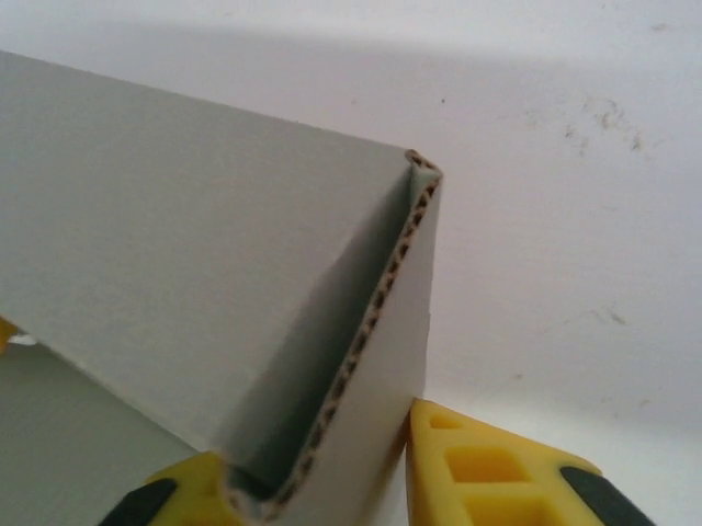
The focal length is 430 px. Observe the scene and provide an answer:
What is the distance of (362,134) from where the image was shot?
187 mm

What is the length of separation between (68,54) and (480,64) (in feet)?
0.72

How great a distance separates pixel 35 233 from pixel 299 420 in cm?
5.9

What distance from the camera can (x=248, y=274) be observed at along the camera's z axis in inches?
2.66

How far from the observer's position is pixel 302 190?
75mm

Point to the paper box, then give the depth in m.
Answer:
[197,241], 0.072 m

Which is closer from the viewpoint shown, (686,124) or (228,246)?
(228,246)

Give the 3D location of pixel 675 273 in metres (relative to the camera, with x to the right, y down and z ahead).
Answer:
(0.116, 0.004, 0.152)

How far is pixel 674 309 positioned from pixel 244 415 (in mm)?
159

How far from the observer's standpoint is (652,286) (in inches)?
6.01

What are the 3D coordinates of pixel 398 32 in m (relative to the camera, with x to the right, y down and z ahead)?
(0.021, -0.105, 0.194)

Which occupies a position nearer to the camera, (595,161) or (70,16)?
(595,161)

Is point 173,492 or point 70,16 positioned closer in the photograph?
point 173,492

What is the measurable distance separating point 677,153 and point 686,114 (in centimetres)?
1.7

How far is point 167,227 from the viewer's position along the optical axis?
7.5 centimetres

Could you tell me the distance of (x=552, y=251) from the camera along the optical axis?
162 mm

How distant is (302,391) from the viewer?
6.6 cm

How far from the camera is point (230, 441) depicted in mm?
54
